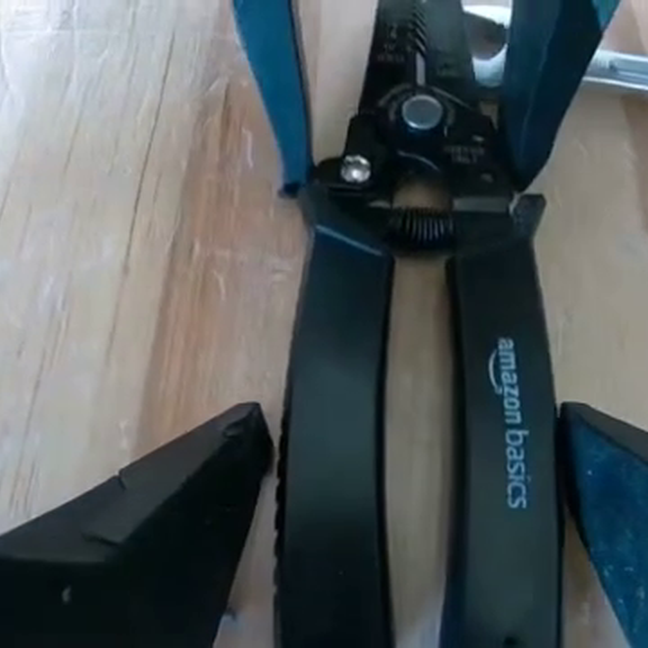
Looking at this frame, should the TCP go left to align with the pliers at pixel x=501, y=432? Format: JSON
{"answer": false}
